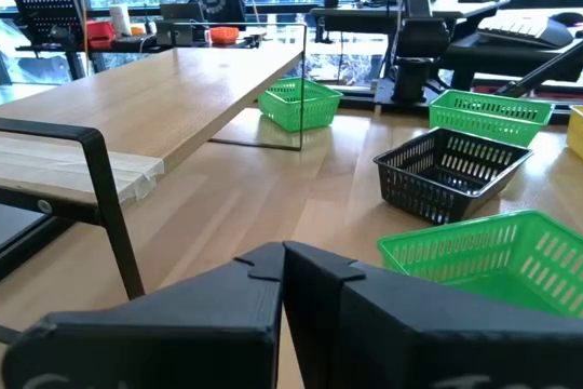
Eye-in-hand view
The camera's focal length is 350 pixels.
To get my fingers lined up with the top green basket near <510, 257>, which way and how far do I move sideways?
22.5 centimeters right
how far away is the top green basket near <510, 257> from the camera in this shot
31.3 centimeters
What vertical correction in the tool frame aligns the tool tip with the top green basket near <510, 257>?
10.3 centimeters down
